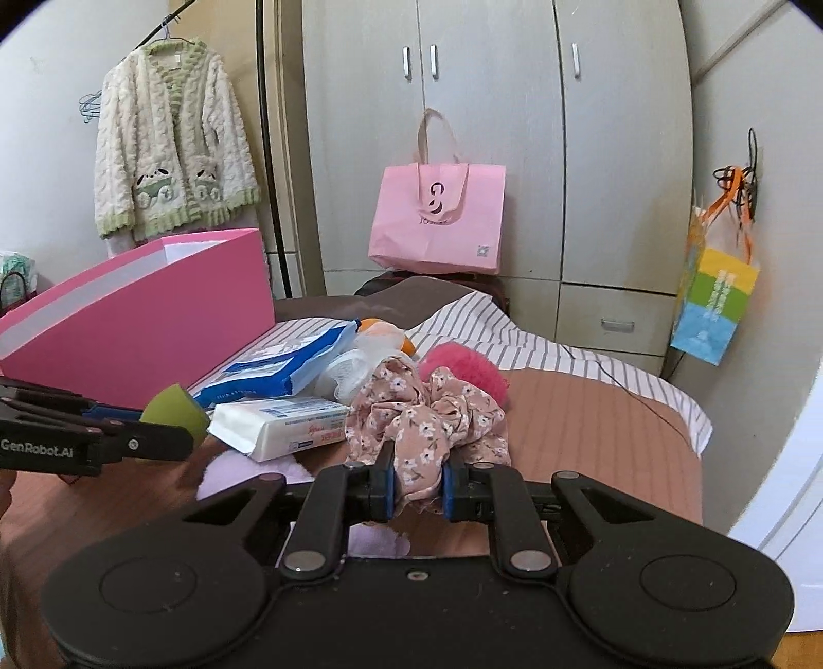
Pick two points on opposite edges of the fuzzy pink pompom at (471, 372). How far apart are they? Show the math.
Real size ≈ 5.5 cm
Edges: (424, 356), (508, 385)
Size in the image = sqrt((508 - 424)^2 + (385 - 356)^2) = 89 px
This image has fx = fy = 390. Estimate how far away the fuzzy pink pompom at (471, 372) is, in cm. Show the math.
Distance from the camera = focal length * real size / size in the image = 390 * 5.5 / 89 = 24.1 cm
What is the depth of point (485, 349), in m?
0.315
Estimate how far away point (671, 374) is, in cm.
88.6
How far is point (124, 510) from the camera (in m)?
0.163
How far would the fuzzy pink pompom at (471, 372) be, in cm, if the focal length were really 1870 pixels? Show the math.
Distance from the camera = focal length * real size / size in the image = 1870 * 5.5 / 89 = 115.6 cm
